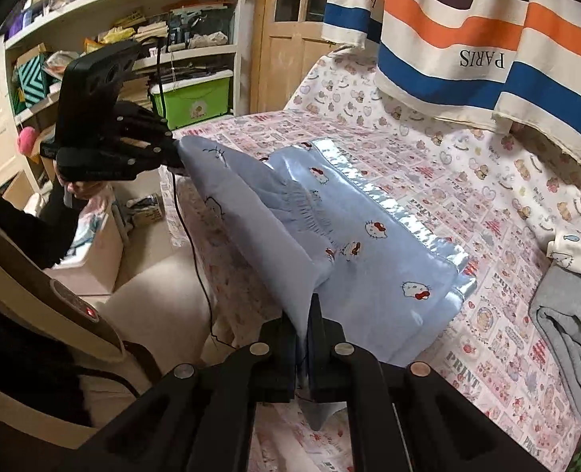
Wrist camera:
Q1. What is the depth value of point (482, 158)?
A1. around 15 in

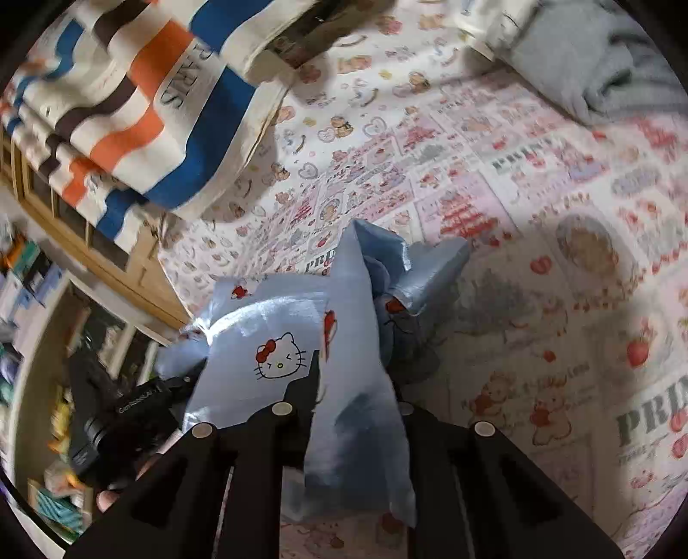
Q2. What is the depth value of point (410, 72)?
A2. around 10 in

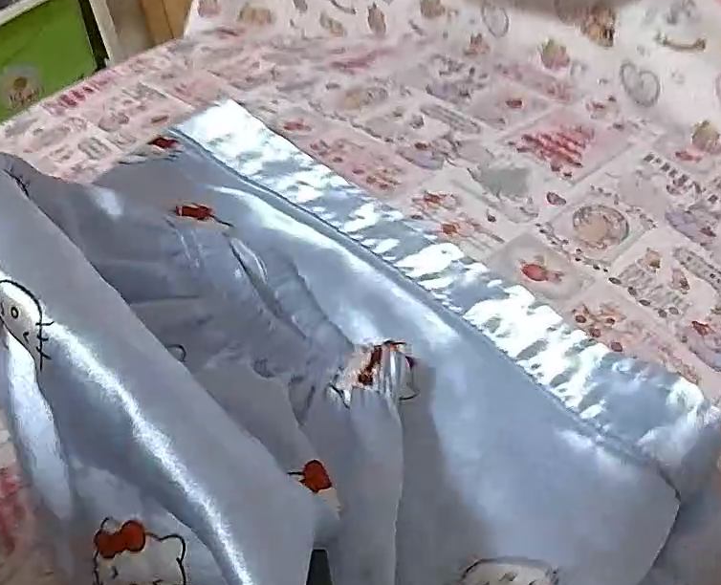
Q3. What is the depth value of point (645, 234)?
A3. around 11 in

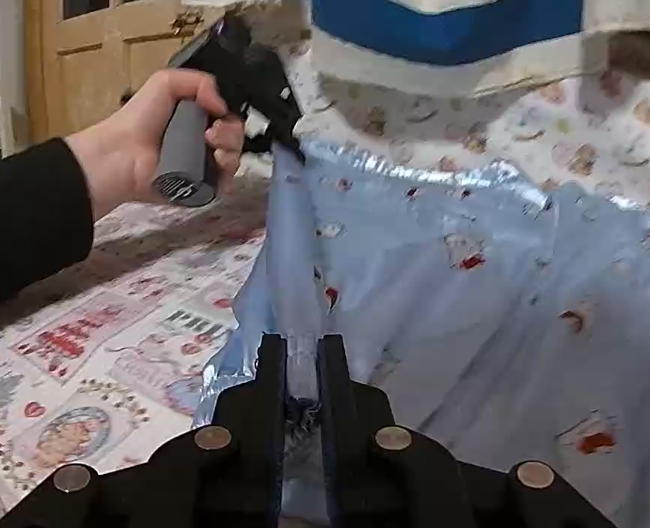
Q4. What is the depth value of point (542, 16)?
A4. around 16 in

